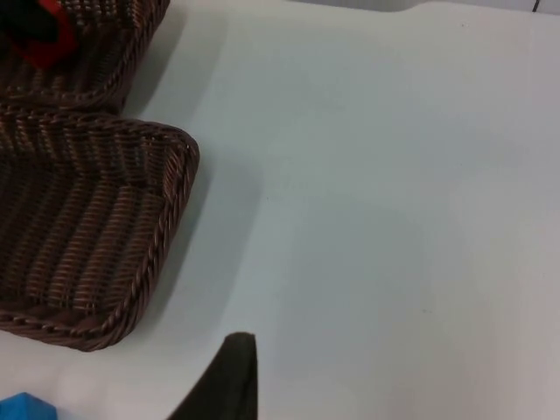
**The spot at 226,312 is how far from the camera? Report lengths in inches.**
16.8 inches

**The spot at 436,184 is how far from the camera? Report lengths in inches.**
18.8 inches

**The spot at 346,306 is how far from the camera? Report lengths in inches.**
16.7 inches

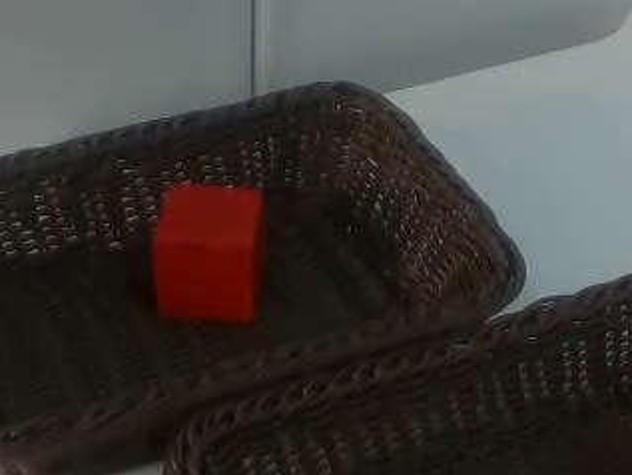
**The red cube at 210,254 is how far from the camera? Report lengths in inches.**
22.7 inches

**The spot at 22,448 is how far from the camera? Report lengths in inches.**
19.1 inches

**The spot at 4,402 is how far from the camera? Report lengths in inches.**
22.3 inches

